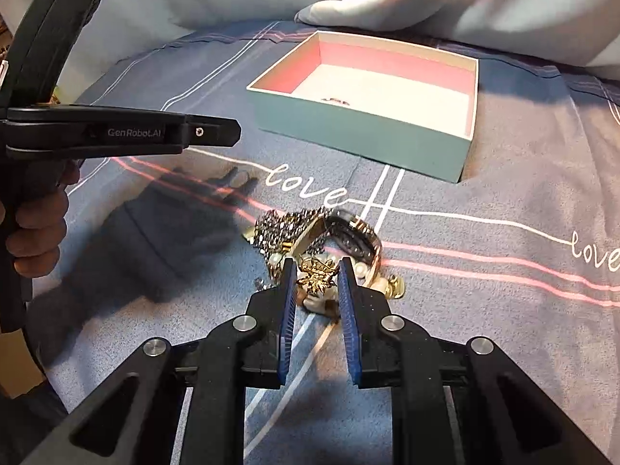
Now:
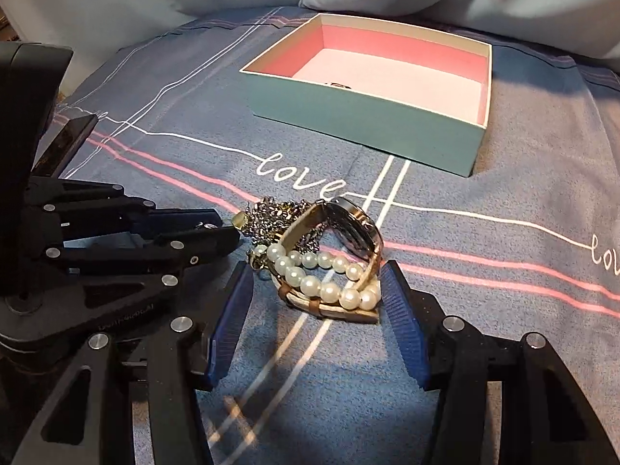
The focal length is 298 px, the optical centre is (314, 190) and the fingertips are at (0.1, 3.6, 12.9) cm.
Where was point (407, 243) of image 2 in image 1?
[404, 243]
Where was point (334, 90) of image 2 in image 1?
[333, 107]
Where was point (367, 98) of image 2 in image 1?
[363, 114]
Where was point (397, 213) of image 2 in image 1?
[394, 217]
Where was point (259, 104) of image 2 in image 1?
[264, 119]
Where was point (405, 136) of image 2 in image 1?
[399, 148]
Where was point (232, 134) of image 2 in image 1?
[240, 147]
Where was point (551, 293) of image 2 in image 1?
[534, 283]
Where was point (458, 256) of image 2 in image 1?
[449, 253]
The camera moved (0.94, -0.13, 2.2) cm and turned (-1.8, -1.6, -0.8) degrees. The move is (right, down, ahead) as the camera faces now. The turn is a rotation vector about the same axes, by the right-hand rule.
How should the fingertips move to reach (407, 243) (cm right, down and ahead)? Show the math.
Same point in image 1: (404, 243)
Lens distortion: small
Corrected for the turn = (404, 243) rotated by (1.8, 1.6, 0.8) degrees = (412, 235)
Disparity in y = 235 - 243 = -8 px, too small to triangulate
Estimated depth ≈ 16.7 cm
Right of the camera ≈ 5.5 cm
Down from the camera ≈ 3.2 cm
Offset = (right, down, depth) - fingertips = (5.5, 3.2, 16.7) - (0.1, 3.6, 12.9) = (5.4, -0.4, 3.8) cm
Would closing now pinch that exact spot? no
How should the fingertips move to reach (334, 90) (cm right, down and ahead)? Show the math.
Same point in image 1: (333, 107)
Lens distortion: small
Corrected for the turn = (333, 107) rotated by (1.8, 1.6, 0.8) degrees = (343, 97)
Disparity in x = 343 - 334 = 9 px, too small to triangulate
Estimated depth ≈ 20.0 cm
Right of the camera ≈ 1.4 cm
Down from the camera ≈ -7.0 cm
Offset = (right, down, depth) - fingertips = (1.4, -7.0, 20.0) - (0.1, 3.6, 12.9) = (1.3, -10.6, 7.1) cm
Would closing now pinch that exact spot? no
